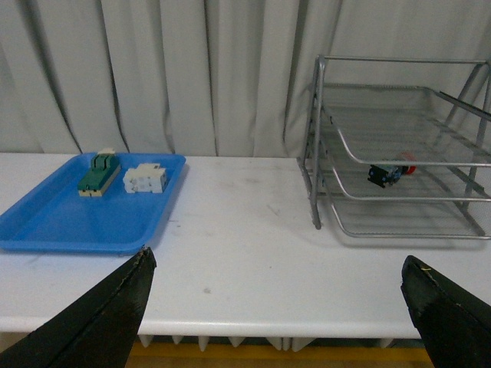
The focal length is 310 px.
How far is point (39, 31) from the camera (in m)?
0.622
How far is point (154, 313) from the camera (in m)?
0.384
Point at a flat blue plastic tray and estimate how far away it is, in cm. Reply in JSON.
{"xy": [45, 222], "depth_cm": 54.1}
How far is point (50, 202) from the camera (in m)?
0.595
